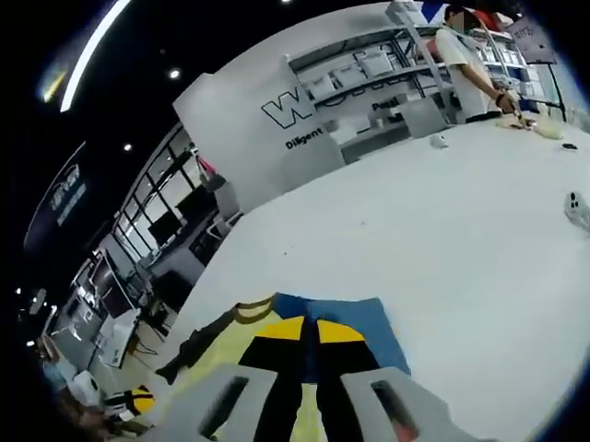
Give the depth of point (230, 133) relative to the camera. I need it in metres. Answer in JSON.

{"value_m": 2.375}

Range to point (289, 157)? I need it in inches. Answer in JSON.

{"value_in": 101.0}

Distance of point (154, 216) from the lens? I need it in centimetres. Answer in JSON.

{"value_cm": 369.6}

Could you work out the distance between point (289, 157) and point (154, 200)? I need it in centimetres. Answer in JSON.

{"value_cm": 347.2}

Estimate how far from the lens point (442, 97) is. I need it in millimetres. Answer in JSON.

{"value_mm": 1331}

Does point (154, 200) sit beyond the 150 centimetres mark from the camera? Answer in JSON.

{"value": true}

